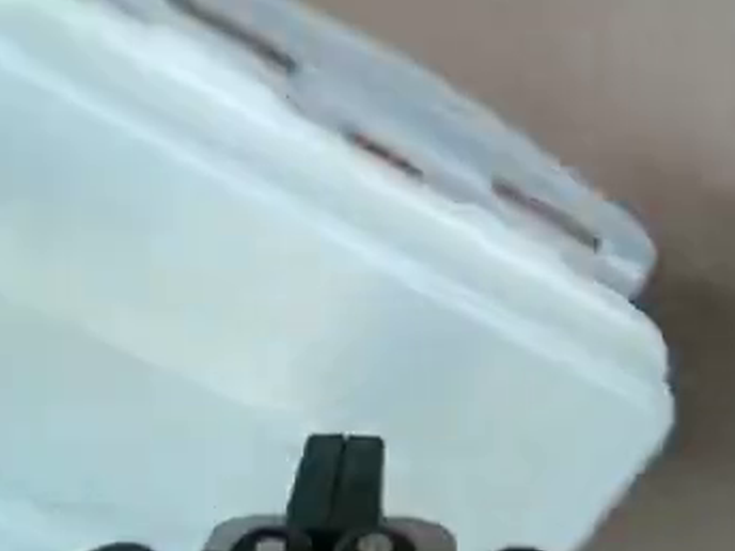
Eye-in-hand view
Estimate the real-world distance between the surface at (443,35) and the surface at (80,475).
a) 28.1 cm
b) 20.0 cm
b
If you measured from the camera, how much farther would the surface at (443,35) be than the surface at (417,118)?
a) 10.0 cm
b) 16.7 cm
c) 6.0 cm
a
The surface at (73,315) is how far from the camera?
a) 104.5 cm
b) 22.7 cm
c) 224.2 cm
d) 48.7 cm
b
Could you estimate how far the surface at (80,475) is from the camera?
a) 24.6 cm
b) 7.4 cm
c) 13.4 cm
a
In this image, is the surface at (368,129) over 44 cm away from the camera?
a) Yes
b) No
b
From the camera, how far is the surface at (573,82)?
a) 46.4 cm
b) 32.6 cm
b
Q: distance between the surface at (417,118) and the surface at (73,315)?
a) 21.6 cm
b) 5.2 cm
c) 10.6 cm
c
